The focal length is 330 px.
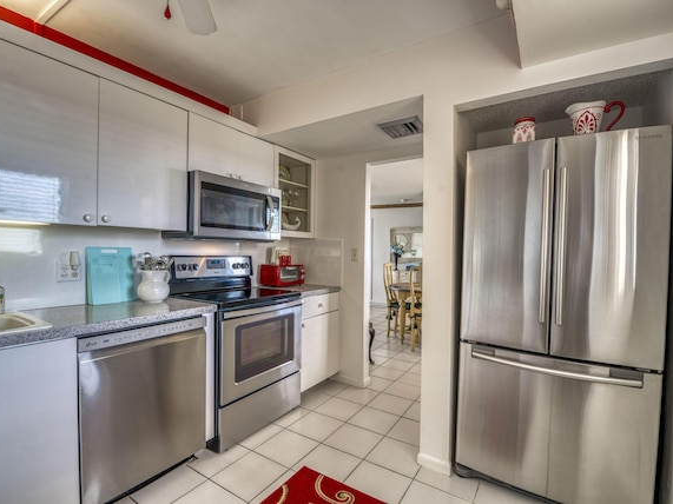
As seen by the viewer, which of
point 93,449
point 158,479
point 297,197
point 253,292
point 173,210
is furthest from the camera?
point 297,197

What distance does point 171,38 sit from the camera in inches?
76.4

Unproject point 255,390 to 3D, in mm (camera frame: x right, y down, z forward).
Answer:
(-550, 932, 2218)

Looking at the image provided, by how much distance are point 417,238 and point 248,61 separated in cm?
608

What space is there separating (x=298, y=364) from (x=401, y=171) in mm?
3460

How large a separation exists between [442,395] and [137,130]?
2.39 meters

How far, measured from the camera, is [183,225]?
2.19 metres

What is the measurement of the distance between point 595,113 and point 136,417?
8.95 ft

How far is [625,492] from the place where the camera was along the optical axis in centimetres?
154

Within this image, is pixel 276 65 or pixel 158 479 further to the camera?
pixel 276 65

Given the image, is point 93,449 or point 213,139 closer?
point 93,449

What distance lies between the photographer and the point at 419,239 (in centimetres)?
765

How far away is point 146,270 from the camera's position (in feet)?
6.68

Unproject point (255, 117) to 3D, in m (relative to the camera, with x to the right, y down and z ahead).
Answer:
(-0.69, -1.14, 2.77)

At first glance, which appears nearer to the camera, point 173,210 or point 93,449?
point 93,449

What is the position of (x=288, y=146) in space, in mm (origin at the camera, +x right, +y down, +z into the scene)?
(-439, -951, 2977)

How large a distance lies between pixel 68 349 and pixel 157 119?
1.40 metres

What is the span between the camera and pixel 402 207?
7945mm

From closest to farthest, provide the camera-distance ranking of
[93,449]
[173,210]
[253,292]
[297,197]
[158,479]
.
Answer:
[93,449] → [158,479] → [173,210] → [253,292] → [297,197]

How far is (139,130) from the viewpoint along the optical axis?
1955mm

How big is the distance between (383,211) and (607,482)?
6910 millimetres

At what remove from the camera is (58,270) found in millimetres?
1850

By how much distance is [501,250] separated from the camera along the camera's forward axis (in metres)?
1.79
